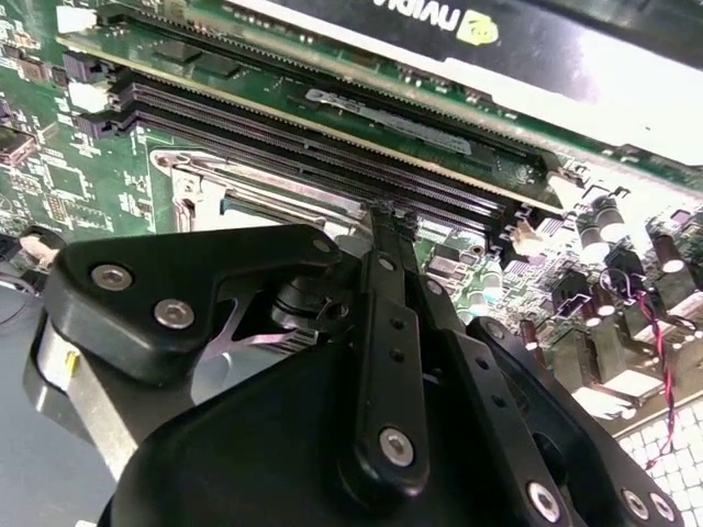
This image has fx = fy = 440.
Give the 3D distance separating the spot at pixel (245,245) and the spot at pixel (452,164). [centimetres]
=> 5.6
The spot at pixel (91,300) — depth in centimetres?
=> 6.7
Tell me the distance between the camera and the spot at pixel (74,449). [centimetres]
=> 20.4
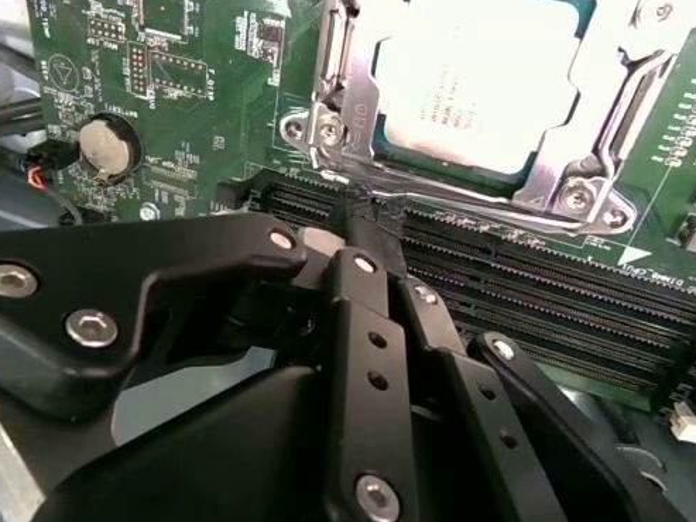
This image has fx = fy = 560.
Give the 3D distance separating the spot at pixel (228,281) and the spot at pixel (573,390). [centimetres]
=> 13.6
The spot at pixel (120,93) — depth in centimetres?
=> 18.1
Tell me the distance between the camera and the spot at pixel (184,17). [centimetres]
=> 16.1
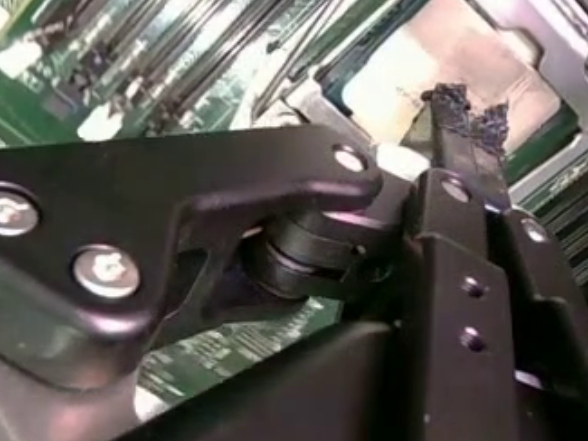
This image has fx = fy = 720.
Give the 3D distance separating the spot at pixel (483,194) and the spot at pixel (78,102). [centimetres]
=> 9.9
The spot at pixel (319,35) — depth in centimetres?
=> 17.3
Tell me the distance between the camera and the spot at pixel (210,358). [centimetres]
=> 23.9
